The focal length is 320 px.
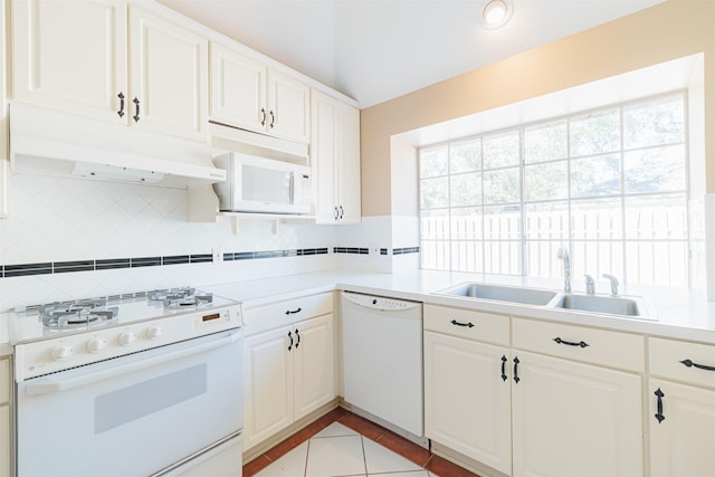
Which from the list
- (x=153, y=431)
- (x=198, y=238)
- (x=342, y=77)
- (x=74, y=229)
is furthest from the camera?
(x=342, y=77)

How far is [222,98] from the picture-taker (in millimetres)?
1836

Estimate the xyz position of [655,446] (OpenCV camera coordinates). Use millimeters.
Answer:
(1101, 769, 1174)

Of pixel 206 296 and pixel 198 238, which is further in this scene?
pixel 198 238

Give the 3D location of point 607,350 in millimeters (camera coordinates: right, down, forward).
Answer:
(988, 442, 1255)

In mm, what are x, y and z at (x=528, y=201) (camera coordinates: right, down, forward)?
(1226, -263, 2268)

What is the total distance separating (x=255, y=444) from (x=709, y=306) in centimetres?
224

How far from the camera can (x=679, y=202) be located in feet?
5.84

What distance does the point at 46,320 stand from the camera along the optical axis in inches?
48.8

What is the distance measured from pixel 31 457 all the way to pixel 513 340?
1.87m

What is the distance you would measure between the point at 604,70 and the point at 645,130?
1.67 feet

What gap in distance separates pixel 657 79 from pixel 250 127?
2254mm

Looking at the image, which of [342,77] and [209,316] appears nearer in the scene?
[209,316]

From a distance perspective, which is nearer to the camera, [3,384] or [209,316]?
[3,384]

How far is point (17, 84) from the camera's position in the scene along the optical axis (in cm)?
122

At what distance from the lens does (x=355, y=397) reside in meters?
2.08

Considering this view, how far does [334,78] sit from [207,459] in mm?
2730

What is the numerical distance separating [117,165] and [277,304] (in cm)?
100

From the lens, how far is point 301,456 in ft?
5.89

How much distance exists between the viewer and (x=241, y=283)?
7.20 feet

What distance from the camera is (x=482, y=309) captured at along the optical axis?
1559mm

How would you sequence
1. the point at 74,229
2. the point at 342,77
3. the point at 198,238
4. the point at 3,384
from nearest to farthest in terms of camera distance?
the point at 3,384, the point at 74,229, the point at 198,238, the point at 342,77

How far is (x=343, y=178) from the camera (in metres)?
2.63
